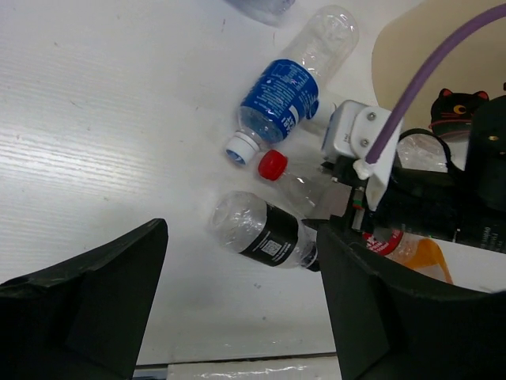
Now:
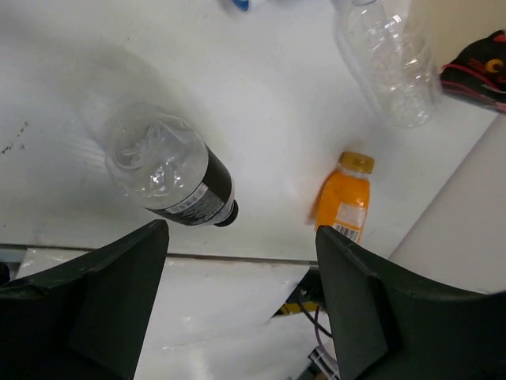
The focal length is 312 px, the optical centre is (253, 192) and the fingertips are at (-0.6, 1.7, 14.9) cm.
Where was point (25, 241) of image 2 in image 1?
[166, 360]
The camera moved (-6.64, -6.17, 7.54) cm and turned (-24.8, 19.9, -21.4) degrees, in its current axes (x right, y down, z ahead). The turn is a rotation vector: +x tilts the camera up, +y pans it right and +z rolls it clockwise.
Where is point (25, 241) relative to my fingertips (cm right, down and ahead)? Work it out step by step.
Same point in image 1: (166, 360)
Lens distortion: small
With the camera's turn undone = (166, 360) rotated by (24.8, -19.9, 21.4) degrees = (12, 163)
Disparity in y = 163 - 241 = -78 px
Pixels from centre = 163 - 192 = -29 px
Depth = (focal length × move down - pixels from centre × move ahead) / disparity = (312 × (-6.17) - (-29) × 7.54) / (-78) = (-1925.04 - (-218.66)) / (-78) = -1706.38 / (-78) = 21.9 cm
Right of the camera ≈ -16.2 cm
Down from the camera ≈ 3.5 cm
From the fingertips = (right, down, depth) - fingertips = (-16.2, 3.5, 21.9) - (-0.6, 1.7, 14.9) = (-15.6, 1.8, 7.0) cm
Between the fingers? no
